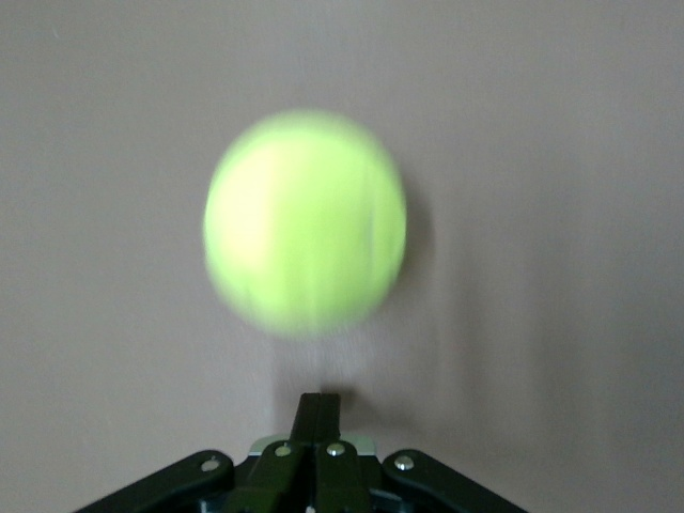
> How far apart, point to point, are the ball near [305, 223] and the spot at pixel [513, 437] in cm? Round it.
10
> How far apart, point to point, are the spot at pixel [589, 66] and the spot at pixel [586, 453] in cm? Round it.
13
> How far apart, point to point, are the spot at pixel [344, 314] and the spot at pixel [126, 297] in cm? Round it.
10
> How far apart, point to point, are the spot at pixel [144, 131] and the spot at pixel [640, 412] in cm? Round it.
22
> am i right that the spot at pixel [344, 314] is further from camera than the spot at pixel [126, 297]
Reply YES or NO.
NO
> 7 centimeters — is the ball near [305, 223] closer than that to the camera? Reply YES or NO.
NO
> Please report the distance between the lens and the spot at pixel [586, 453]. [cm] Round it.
14
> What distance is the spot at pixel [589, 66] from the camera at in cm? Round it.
15
